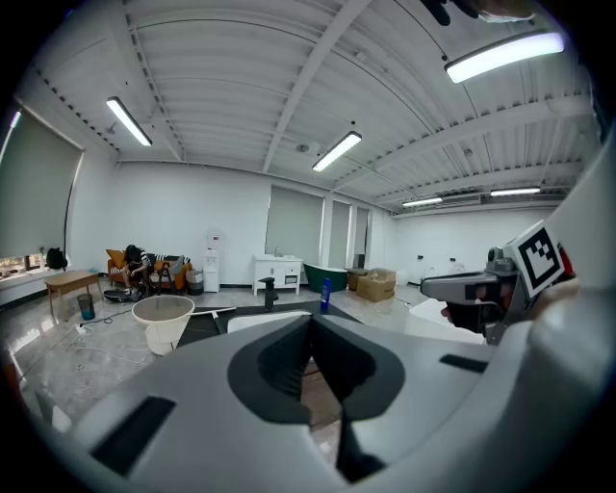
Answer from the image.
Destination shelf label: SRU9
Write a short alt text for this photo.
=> Fisheye view of a white-walled room from a gripper
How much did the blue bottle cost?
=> The photo can't show what the bottle cost, so I can't tell.
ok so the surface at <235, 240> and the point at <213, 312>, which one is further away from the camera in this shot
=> The surface at <235, 240> is farther.
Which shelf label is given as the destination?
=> SRU9
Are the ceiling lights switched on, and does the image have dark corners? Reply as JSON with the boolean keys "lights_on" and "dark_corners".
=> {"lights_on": true, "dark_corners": true}
